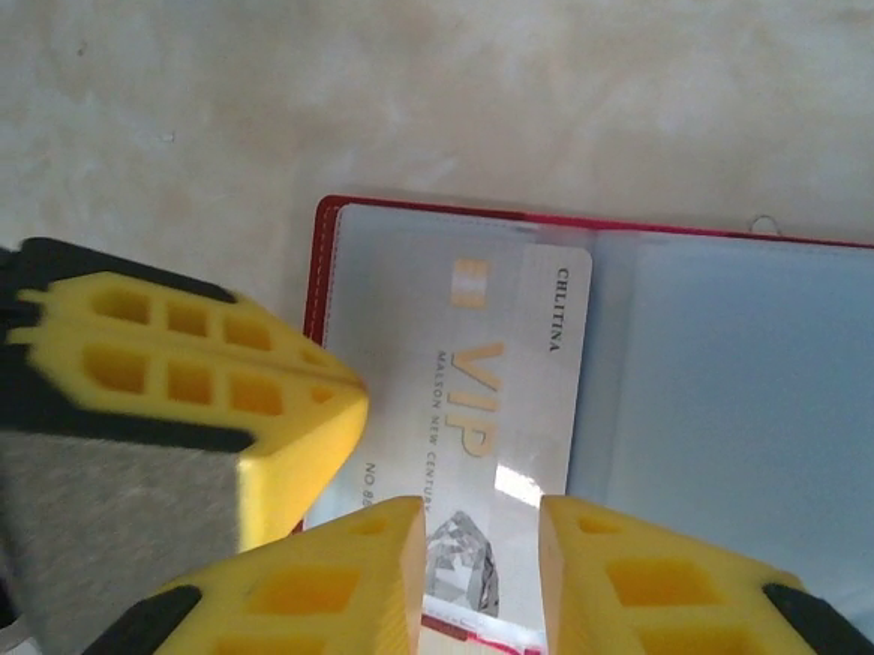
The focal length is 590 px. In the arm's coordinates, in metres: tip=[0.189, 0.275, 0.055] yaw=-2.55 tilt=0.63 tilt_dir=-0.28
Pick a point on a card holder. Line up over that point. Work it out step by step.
Card holder: pixel (765, 387)
Going straight down, the gripper lands at: (556, 468)
Error right in the picture ≈ 0.041 m
Error up in the picture ≈ 0.018 m
Picture right, in the arm's axes = (cos(yaw), sin(yaw)) = (cos(-2.55), sin(-2.55)) = (-0.830, -0.558)
Picture up, in the arm's axes = (-sin(yaw), cos(yaw)) = (0.558, -0.830)
Move = error right × picture right + error up × picture up = 0.041 × (-0.830, -0.558) + 0.018 × (0.558, -0.830) = (-0.024, -0.038) m
New position = tip + move = (0.189, 0.275) + (-0.024, -0.038) = (0.165, 0.237) m
Length of the move = √((-0.024)² + (-0.038)²) = 0.045 m
Already lined up (within 0.02 m)? 0.045 ≥ 0.02, so no
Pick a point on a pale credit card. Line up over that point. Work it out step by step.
Pale credit card: pixel (502, 370)
Going straight down, the gripper lands at: (556, 468)
Error right in the picture ≈ -0.012 m
Error up in the picture ≈ 0.020 m
Picture right, in the arm's axes = (cos(yaw), sin(yaw)) = (cos(-2.55), sin(-2.55)) = (-0.830, -0.558)
Picture up, in the arm's axes = (-sin(yaw), cos(yaw)) = (0.558, -0.830)
Move = error right × picture right + error up × picture up = -0.012 × (-0.830, -0.558) + 0.020 × (0.558, -0.830) = (0.021, -0.010) m
New position = tip + move = (0.189, 0.275) + (0.021, -0.010) = (0.210, 0.265) m
Length of the move = √(0.021² + (-0.010)²) = 0.023 m
Already lined up (within 0.02 m)? 0.023 ≥ 0.02, so no
